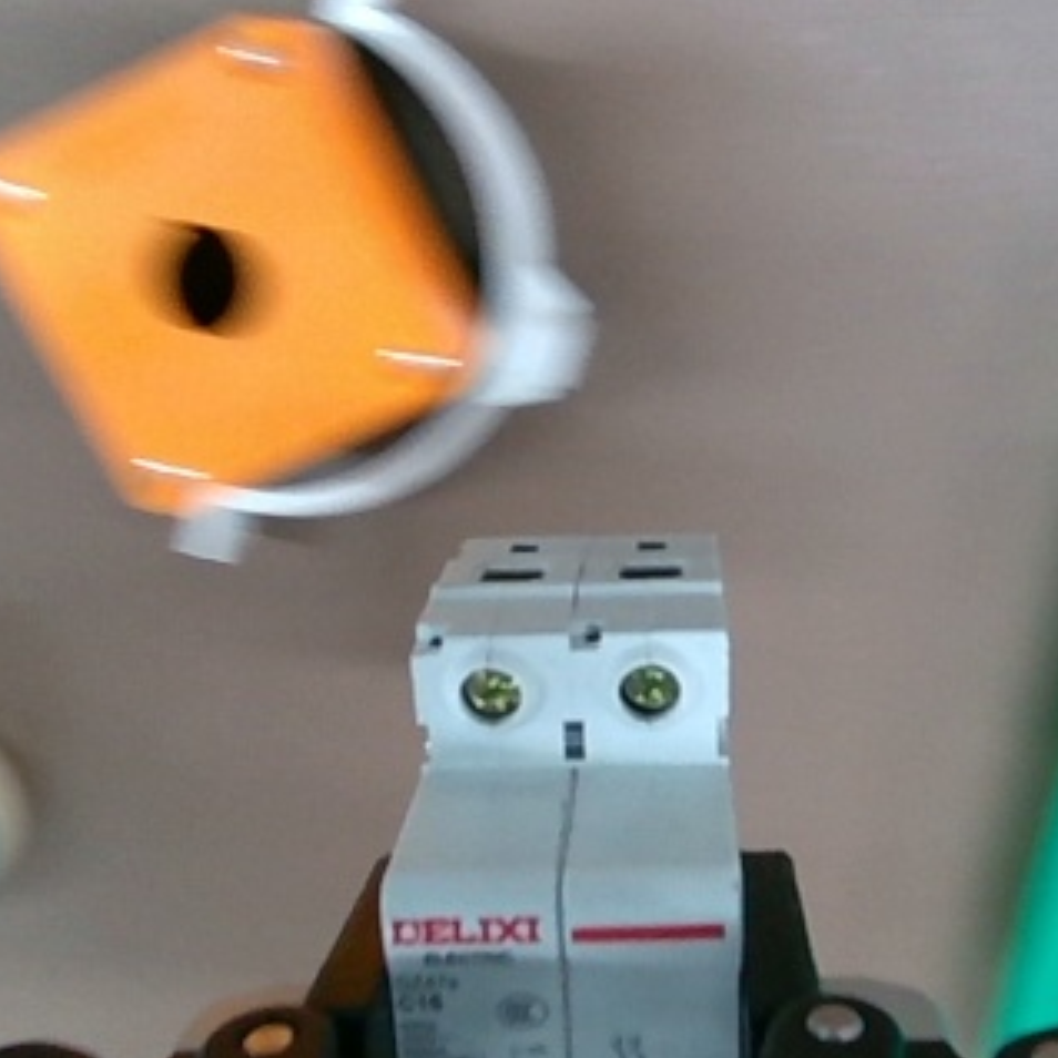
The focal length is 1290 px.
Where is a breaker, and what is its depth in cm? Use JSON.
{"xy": [560, 913], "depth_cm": 12.9}
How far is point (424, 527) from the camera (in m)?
0.33
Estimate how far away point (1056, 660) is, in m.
0.33
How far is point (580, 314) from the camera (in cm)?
30.6
